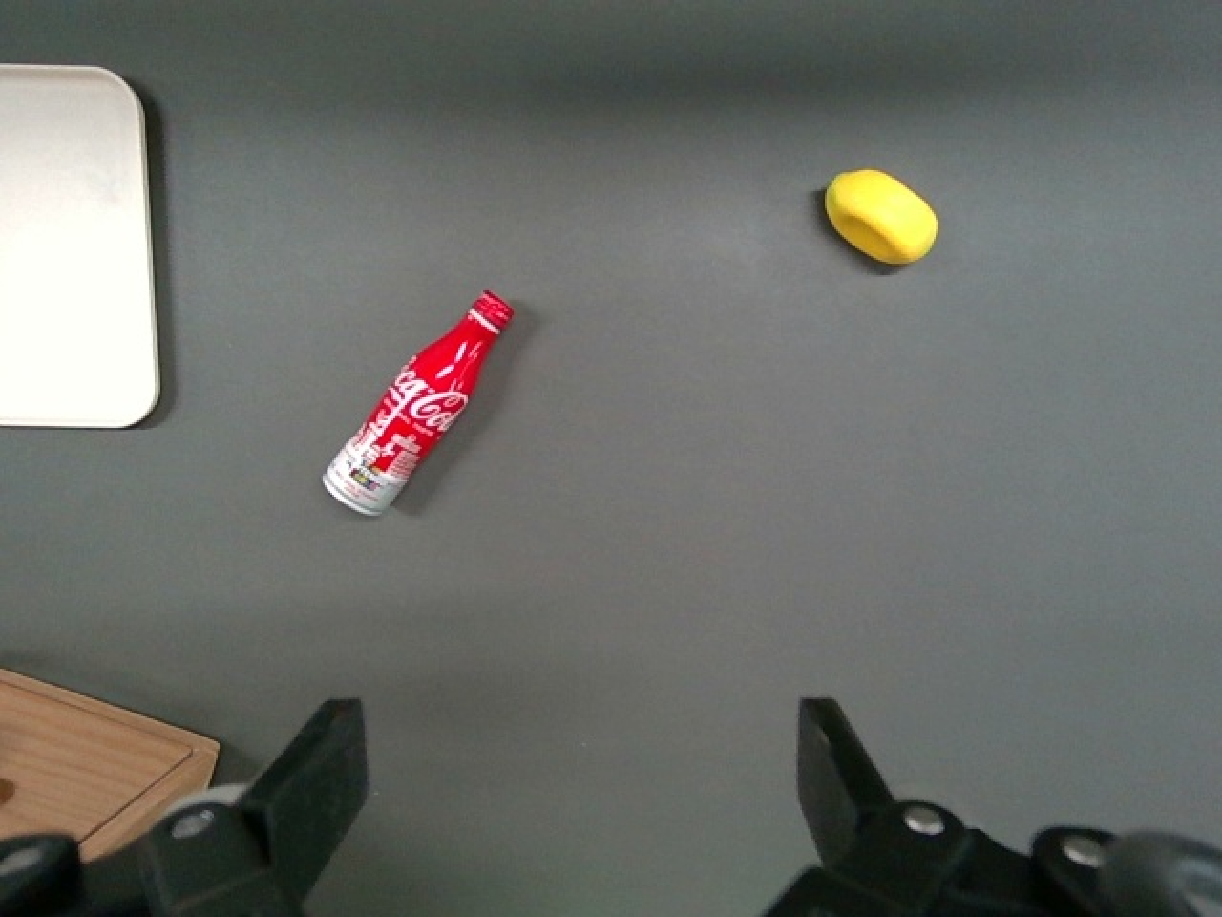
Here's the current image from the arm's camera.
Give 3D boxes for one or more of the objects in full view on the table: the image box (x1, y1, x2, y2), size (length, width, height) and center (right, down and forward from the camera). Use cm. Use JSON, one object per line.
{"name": "yellow lemon", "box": [825, 168, 938, 266], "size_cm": [8.0, 4.7, 6.1], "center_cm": [19.3, -17.5, 53.8]}
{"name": "red coca-cola bottle", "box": [323, 290, 514, 516], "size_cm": [20.1, 5.4, 4.3], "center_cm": [-14.5, -4.0, 57.3]}

